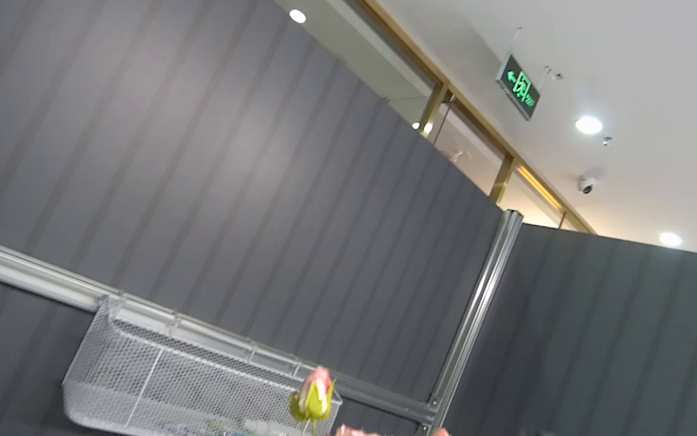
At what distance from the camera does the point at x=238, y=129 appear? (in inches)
From the viewpoint of this photo, the point at x=238, y=129 is 25.6 inches away.
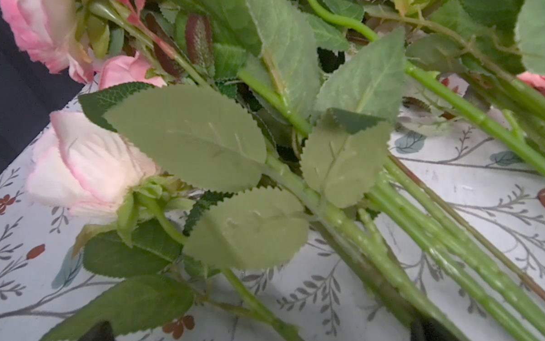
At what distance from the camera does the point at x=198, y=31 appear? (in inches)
From the viewpoint of this photo, the point at x=198, y=31 is 4.9 inches away.
